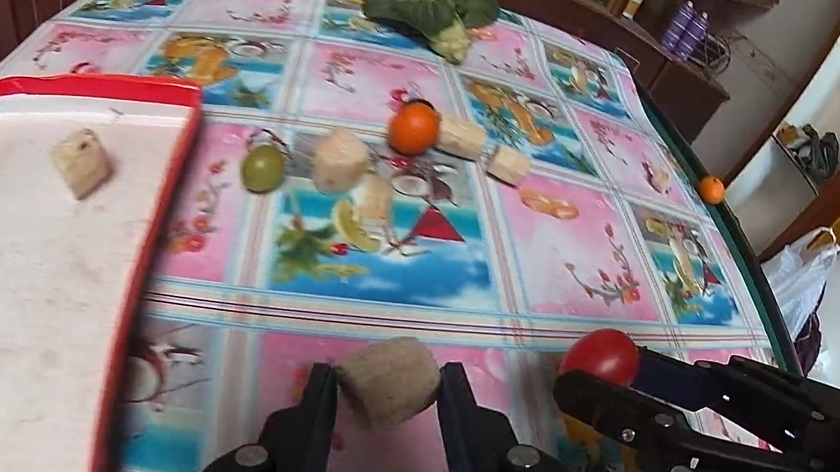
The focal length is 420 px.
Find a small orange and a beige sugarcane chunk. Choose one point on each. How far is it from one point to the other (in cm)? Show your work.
Small orange: pixel (711, 189), depth ~ 38.6 cm
Beige sugarcane chunk: pixel (395, 381), depth ~ 11.3 cm
Difference across the image ~ 40.4 cm
Depth difference = 38.6 - 11.3 = 27.3 cm
Straight-line distance = sqrt(difference across the image**2 + depth difference**2) = sqrt(40.4**2 + 27.3**2) = 48.8 cm
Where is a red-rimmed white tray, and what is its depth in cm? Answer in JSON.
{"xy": [157, 203], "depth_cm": 17.2}
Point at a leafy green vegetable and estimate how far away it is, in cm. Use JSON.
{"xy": [433, 3], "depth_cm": 36.3}
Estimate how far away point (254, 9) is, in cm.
37.7
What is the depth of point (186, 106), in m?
0.240
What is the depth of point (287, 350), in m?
0.182
